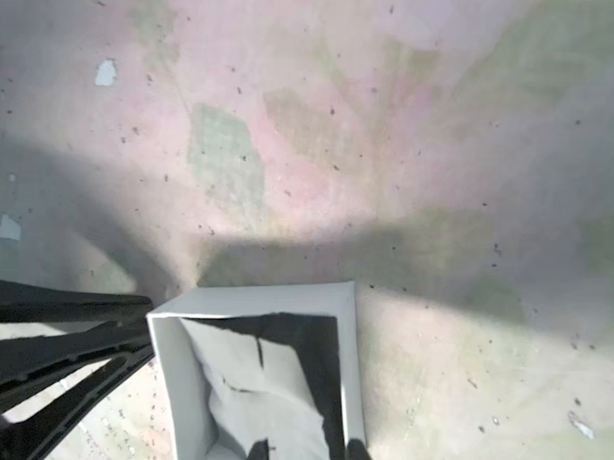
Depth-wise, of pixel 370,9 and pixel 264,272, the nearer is pixel 370,9.
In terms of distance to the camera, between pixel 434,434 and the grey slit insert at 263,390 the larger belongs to pixel 434,434.
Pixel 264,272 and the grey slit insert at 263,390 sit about 0.05 m from each other.
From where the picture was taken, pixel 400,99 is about 0.13 m away.
